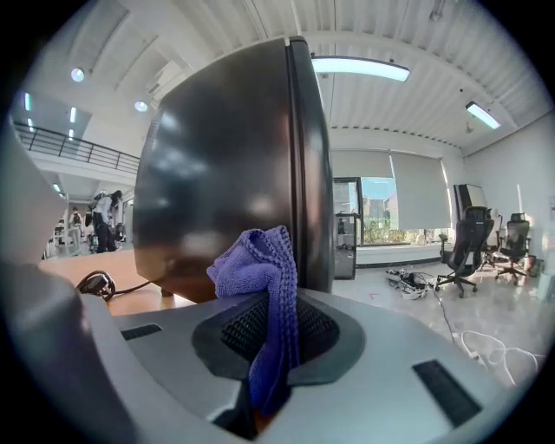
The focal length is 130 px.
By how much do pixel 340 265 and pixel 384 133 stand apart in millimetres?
3044

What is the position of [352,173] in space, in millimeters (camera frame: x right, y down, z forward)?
(1563, -1125, 2589)

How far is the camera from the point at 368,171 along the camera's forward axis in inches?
98.75

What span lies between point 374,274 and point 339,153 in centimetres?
262.2

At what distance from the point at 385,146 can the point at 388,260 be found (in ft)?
8.33

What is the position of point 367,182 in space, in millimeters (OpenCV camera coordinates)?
(1919, -929, 2573)

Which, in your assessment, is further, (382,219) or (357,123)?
(382,219)

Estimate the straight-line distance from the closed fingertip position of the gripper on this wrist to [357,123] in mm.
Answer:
3332

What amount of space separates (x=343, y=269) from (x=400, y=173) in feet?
8.56

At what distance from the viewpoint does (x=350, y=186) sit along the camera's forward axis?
2.62 meters

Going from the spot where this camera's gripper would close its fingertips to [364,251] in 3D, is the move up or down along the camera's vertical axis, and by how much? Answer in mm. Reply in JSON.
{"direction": "down", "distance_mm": 522}

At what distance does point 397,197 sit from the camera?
2.40 m

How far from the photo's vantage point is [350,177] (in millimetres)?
2607

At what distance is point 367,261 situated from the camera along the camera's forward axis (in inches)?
94.34

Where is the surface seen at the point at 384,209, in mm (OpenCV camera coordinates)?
(2344, -331, 2537)

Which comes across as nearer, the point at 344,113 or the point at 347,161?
the point at 344,113

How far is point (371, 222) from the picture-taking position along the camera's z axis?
262.9cm

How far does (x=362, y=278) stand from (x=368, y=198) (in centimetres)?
174.8

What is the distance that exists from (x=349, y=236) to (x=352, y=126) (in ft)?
7.63

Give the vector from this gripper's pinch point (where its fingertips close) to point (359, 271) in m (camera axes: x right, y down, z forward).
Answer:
(1.520, 0.882, 2.152)

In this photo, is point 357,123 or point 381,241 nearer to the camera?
point 357,123

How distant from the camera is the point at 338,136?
2.42 meters

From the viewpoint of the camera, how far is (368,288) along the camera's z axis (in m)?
1.62

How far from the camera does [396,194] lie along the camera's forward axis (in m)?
2.42
